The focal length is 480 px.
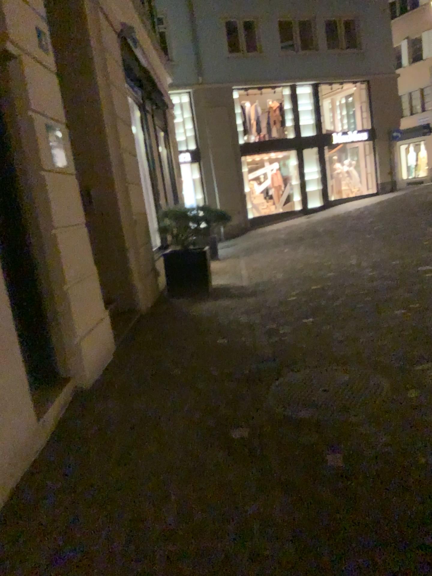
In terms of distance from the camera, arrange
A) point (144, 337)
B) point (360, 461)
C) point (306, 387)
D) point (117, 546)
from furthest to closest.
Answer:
point (144, 337) → point (306, 387) → point (360, 461) → point (117, 546)

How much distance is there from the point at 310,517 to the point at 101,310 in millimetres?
2421

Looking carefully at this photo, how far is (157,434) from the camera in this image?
2.55 meters

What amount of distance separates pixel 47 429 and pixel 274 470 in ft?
4.26

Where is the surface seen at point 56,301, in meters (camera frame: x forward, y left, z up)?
(3.23, 1.06, -0.13)

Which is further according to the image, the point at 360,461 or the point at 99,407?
the point at 99,407

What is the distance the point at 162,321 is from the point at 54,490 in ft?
9.28

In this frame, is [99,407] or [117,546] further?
[99,407]

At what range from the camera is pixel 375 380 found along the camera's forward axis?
2.82 m

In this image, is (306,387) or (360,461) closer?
(360,461)

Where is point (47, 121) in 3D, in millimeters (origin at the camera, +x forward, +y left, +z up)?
(3215, 1118, 1068)

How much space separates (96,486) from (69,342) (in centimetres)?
133

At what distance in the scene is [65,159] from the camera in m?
3.32

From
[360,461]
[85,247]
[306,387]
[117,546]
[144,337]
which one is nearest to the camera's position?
[117,546]

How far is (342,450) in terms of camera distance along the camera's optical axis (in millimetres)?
2207

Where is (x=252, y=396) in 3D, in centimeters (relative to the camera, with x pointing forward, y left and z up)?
(291, -22, -69)

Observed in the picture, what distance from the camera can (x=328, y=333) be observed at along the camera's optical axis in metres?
3.80

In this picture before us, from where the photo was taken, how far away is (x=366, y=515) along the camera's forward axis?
5.85 ft

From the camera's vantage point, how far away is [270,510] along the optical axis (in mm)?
1894

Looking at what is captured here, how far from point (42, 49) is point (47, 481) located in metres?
2.75

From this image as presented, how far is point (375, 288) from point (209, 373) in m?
2.21

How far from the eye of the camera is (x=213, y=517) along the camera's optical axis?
74.1 inches

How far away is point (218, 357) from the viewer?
364cm
